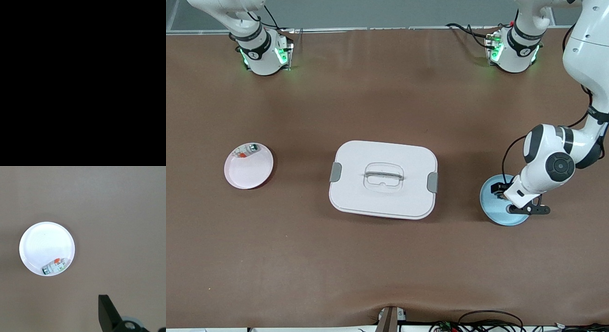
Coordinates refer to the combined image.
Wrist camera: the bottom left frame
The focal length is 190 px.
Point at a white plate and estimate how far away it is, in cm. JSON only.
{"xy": [47, 244], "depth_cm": 63.5}
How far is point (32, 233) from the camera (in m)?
0.629
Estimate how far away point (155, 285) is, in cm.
65.1
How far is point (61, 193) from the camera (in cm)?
61.5
